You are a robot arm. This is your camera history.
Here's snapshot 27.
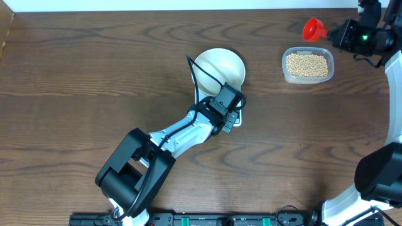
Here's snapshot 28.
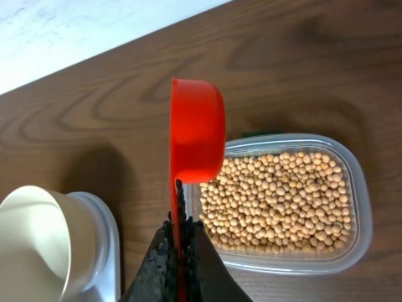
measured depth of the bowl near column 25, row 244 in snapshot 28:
386 mm.
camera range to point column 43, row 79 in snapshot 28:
514 mm.
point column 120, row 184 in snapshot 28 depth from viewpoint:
402 mm.
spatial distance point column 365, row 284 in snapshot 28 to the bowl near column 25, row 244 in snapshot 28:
437 mm.
